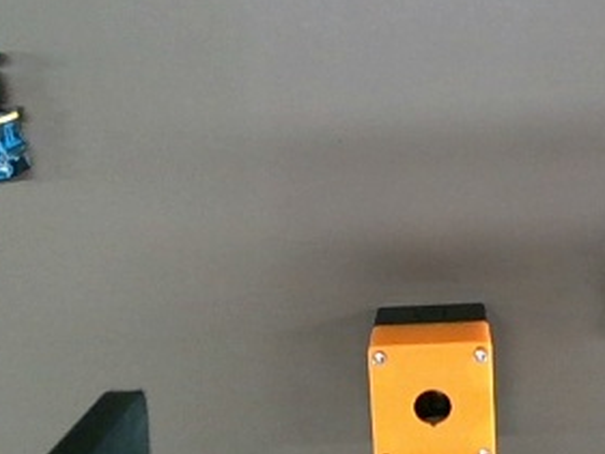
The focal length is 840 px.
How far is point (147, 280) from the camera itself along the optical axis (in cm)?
57.2

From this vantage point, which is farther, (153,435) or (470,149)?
(153,435)

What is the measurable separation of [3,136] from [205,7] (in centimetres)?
14.2

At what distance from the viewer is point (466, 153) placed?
0.52 metres

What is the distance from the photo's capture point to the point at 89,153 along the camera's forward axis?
55.5cm

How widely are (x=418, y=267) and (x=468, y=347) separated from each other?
7.2 centimetres

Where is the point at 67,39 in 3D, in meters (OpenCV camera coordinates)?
(-0.143, -0.117, 0.536)

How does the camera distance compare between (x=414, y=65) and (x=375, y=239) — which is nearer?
(x=414, y=65)

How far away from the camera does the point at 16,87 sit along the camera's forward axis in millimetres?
550

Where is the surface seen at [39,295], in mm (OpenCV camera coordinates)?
(-166, 42, 586)

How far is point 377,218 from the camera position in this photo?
53.7 centimetres

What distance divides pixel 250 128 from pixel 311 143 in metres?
0.04

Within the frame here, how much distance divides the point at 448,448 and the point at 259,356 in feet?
0.46

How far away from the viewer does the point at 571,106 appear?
0.50 m

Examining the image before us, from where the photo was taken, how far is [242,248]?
0.56m

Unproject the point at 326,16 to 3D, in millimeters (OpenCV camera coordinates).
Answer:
(14, -129, 507)

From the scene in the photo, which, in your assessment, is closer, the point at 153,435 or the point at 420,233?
the point at 420,233

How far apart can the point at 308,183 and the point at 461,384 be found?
0.508 ft

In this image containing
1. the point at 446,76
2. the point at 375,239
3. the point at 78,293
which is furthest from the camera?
the point at 78,293

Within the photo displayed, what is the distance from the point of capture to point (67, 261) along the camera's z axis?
0.58 meters

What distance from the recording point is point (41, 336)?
1.949 feet

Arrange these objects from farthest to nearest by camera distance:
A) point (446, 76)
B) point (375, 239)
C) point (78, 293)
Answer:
point (78, 293)
point (375, 239)
point (446, 76)

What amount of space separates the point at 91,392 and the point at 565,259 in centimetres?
32.4
